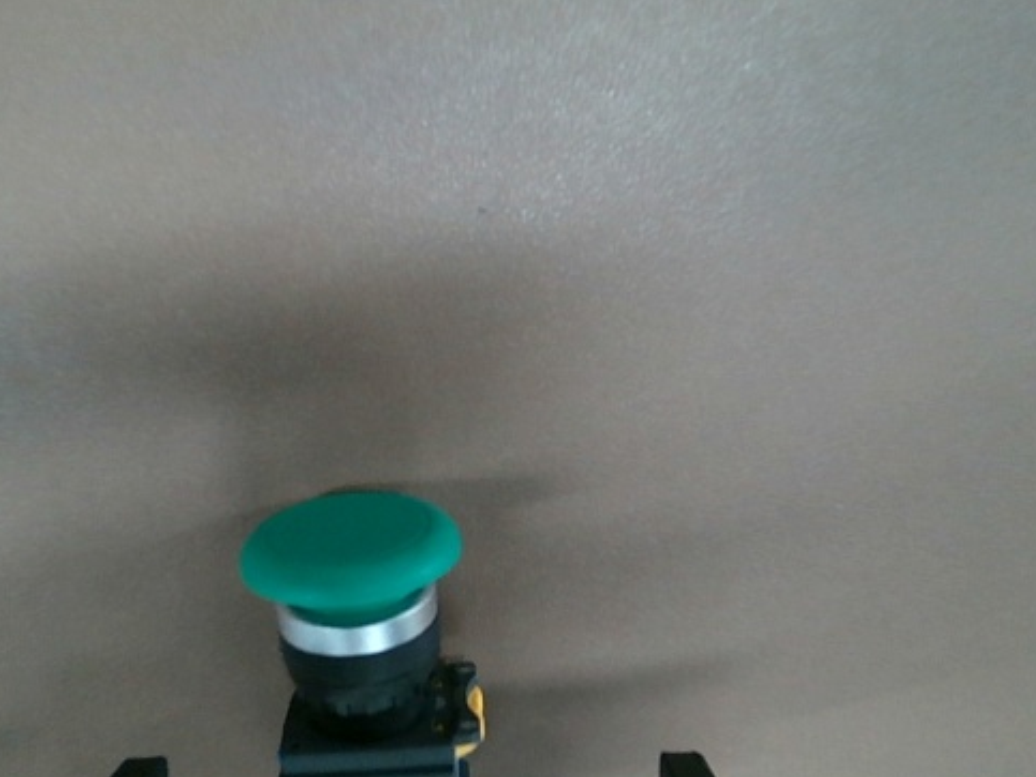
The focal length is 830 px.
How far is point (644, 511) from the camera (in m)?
0.166
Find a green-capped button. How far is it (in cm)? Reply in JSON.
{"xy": [344, 559], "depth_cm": 14.2}
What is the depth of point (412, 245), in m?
0.150
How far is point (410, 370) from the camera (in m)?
0.156
